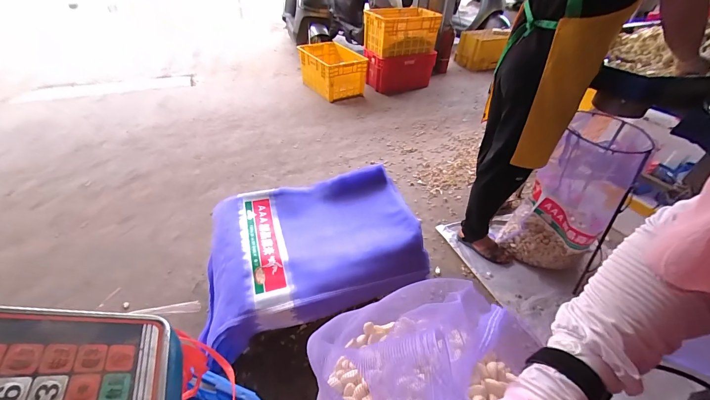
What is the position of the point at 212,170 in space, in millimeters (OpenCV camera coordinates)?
(-838, -176, 1852)

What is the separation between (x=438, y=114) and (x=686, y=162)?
1439 millimetres

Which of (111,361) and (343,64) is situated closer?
(111,361)

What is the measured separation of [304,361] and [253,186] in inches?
40.33

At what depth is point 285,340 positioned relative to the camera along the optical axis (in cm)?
113.6

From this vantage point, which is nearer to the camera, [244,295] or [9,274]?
[244,295]

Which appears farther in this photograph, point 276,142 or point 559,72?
point 276,142

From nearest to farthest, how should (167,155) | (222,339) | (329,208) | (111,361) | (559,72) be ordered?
(111,361) → (222,339) → (559,72) → (329,208) → (167,155)

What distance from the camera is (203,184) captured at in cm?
172.8

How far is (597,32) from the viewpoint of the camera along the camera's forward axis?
861 mm

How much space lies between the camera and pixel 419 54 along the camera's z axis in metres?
2.67

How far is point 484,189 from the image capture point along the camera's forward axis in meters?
1.30

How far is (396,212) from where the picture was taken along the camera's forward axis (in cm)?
115.8

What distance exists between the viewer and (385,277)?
1.00 m

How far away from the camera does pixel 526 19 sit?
3.210 ft

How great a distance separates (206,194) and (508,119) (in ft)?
4.95

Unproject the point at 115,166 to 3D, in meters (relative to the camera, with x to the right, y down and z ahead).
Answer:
(-1.387, -0.194, 1.823)

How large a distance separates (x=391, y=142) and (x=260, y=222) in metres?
1.33

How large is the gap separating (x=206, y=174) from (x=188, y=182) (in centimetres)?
11.4

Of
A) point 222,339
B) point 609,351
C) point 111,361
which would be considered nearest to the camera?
point 111,361

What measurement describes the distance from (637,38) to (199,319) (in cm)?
198.6

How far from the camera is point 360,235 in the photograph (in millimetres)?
1102

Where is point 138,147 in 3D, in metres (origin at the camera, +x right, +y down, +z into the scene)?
(-1.400, -0.338, 2.033)
